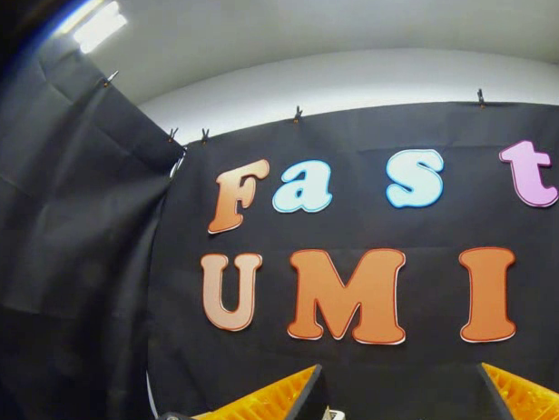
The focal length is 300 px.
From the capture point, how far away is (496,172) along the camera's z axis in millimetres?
765

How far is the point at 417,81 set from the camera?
171.9cm

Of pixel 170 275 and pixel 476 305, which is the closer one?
pixel 476 305

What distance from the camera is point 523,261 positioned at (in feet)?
1.961

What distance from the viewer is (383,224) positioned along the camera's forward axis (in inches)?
33.87

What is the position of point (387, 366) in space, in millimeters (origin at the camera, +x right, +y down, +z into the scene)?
(257, 483, 657)

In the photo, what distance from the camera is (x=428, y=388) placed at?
57.4 centimetres

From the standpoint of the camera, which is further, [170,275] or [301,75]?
[301,75]

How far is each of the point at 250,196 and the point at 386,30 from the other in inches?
75.45

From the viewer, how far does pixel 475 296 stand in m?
0.622

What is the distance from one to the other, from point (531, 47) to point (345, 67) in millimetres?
1550

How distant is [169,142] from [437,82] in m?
1.760

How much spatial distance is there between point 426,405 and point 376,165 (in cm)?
89.4

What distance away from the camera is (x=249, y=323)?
0.951 metres

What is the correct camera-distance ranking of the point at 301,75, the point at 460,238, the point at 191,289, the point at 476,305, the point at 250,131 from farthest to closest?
the point at 301,75, the point at 250,131, the point at 191,289, the point at 460,238, the point at 476,305

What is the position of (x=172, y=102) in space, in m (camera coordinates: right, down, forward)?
(-1.341, -1.367, 3.029)

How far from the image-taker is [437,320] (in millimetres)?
646

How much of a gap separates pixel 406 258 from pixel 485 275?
0.236 meters

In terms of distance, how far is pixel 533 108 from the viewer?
0.837 metres

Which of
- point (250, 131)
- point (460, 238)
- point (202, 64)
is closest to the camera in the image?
point (460, 238)

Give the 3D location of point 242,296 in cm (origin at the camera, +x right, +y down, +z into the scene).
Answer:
(-14.5, 33.3, 100.9)

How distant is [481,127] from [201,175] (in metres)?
1.316

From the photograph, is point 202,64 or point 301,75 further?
point 202,64
